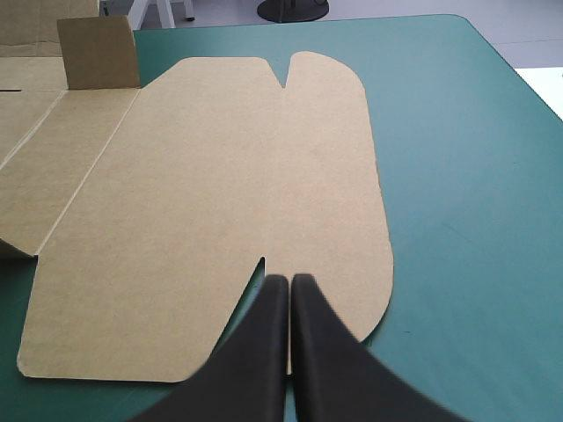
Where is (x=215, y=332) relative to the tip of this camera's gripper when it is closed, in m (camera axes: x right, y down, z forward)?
(-0.045, 0.063, 0.170)

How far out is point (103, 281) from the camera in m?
0.32

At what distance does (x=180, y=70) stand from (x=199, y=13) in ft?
4.75

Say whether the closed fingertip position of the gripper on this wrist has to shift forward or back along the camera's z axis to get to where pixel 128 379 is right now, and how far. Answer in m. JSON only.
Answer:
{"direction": "forward", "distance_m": 0.147}

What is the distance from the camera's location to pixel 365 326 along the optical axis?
29.5 centimetres

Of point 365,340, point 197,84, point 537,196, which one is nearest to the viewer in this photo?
point 365,340

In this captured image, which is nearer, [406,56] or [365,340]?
[365,340]

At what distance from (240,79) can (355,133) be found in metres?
0.18

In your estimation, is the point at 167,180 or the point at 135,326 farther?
the point at 167,180

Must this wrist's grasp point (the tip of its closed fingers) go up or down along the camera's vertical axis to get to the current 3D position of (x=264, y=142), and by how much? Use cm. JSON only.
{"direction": "up", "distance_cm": 8.2}

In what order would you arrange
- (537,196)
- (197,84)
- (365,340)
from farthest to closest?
(197,84)
(537,196)
(365,340)

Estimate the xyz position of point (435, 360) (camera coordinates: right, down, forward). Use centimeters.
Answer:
(9.8, 10.8, 27.9)

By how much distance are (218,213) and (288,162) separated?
94 mm

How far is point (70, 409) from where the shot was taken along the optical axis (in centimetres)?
25.8

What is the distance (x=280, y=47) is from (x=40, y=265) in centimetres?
43.2

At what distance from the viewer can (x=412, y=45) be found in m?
0.63

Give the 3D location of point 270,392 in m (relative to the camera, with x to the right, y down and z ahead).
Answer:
(-0.002, 0.031, 0.067)

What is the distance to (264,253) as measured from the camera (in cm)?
34.2

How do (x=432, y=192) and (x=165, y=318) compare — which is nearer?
(x=165, y=318)

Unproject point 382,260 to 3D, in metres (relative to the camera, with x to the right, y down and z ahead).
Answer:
(0.078, 0.054, 0.337)

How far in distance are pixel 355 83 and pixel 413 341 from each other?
1.141ft

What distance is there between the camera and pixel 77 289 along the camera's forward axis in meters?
0.32

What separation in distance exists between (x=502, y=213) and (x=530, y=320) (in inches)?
4.14

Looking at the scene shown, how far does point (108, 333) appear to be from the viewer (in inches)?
11.51

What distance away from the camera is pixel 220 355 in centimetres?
7.9

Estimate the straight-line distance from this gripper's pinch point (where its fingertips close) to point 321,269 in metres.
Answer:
0.21

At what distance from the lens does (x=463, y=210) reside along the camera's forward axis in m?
0.38
